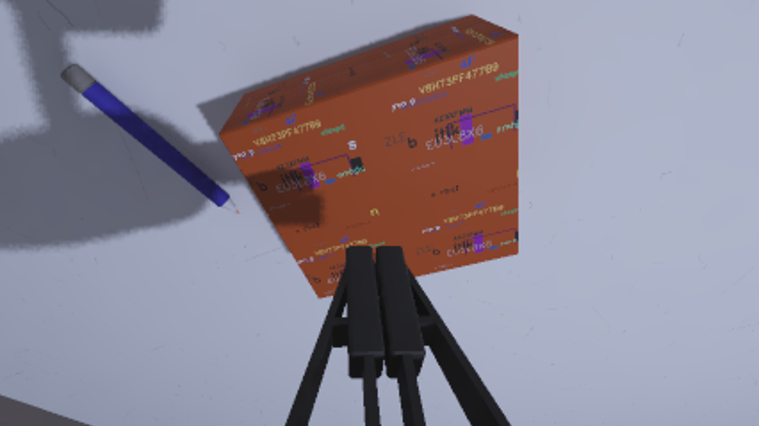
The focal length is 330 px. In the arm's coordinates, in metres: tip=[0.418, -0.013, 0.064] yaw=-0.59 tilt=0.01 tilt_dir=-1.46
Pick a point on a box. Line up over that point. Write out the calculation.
Box: at (391, 152)
Spot straight below the gripper: (361, 164)
Offset right in the picture ≈ 0.012 m
Offset up in the picture ≈ 0.006 m
Picture right, in the arm's axes = (cos(yaw), sin(yaw)) = (cos(-0.59), sin(-0.59)) = (0.831, -0.556)
Picture up, in the arm's axes = (-sin(yaw), cos(yaw)) = (0.556, 0.831)
Move = offset right · picture right + offset up · picture up = 0.012 · (0.831, -0.556) + 0.006 · (0.556, 0.831) = (0.013, -0.002) m
New position = tip + move = (0.418, -0.013) + (0.013, -0.002) = (0.431, -0.015) m
Distance to move = √(0.013² + (-0.002)²) = 0.013 m
Lined up to begin with (within 0.02 m)? 0.013 < 0.02, so yes
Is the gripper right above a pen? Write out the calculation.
Pen: at (145, 134)
Spot straight below the gripper: (361, 164)
Offset right in the picture ≈ -0.108 m
Offset up in the picture ≈ -0.005 m (measured in the arm's xy plane; from this camera angle, the point appears above the landing spot)
Picture right, in the arm's axes = (cos(yaw), sin(yaw)) = (cos(-0.59), sin(-0.59)) = (0.831, -0.556)
Picture up, in the arm's axes = (-sin(yaw), cos(yaw)) = (0.556, 0.831)
Move = offset right · picture right + offset up · picture up = -0.108 · (0.831, -0.556) + (-0.005) · (0.556, 0.831) = (-0.093, 0.056) m
New position = tip + move = (0.418, -0.013) + (-0.093, 0.056) = (0.325, 0.043) m
Distance to move = √((-0.093)² + 0.056²) = 0.109 m
Lined up (within 0.02 m)? 0.109 ≥ 0.02, so no
